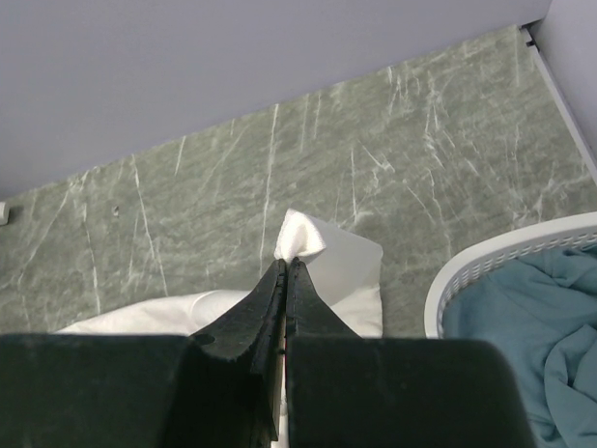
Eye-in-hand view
Operator: What's the camera's distance to point 443,158 (m)?
Robot: Point 443,158 sits 0.453 metres from the camera.
Operator: What's the camera's distance to point 561,307 (m)?
Robot: Point 561,307 sits 0.328 metres from the camera.
Operator: What's the camera's distance to point 466,70 (m)?
Robot: Point 466,70 sits 0.477 metres from the camera.
